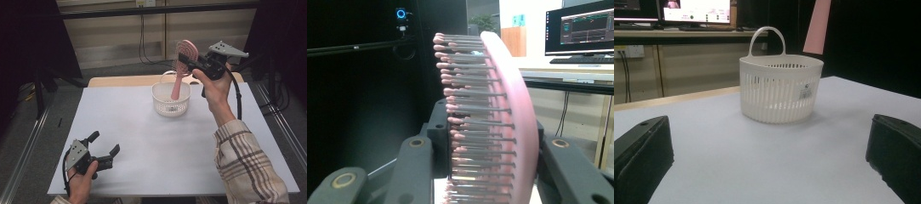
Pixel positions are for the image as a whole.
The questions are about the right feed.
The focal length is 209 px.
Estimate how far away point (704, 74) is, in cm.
159.8
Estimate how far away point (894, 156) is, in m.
0.077
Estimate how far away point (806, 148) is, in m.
0.301
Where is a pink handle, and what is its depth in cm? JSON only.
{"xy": [817, 24], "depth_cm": 31.3}
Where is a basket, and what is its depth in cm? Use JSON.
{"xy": [780, 91], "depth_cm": 33.4}
